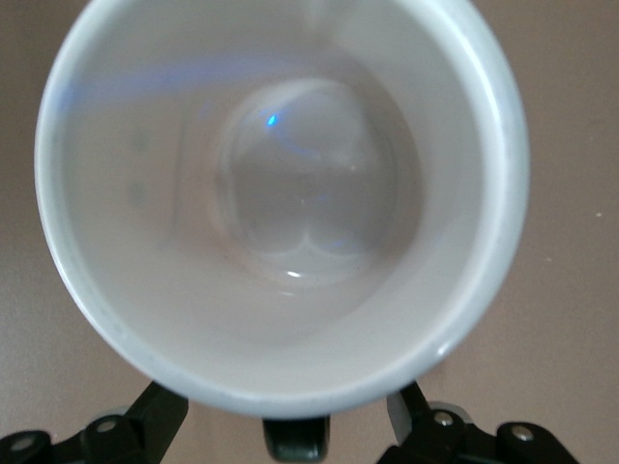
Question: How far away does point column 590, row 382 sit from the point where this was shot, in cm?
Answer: Around 15.7 cm

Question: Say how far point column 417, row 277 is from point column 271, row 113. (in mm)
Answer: Around 91 mm

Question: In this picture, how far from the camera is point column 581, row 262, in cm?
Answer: Around 15.2 cm

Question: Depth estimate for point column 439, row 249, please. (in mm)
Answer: Around 92 mm

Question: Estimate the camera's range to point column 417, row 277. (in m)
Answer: Around 0.099 m

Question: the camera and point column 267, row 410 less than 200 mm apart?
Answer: Yes

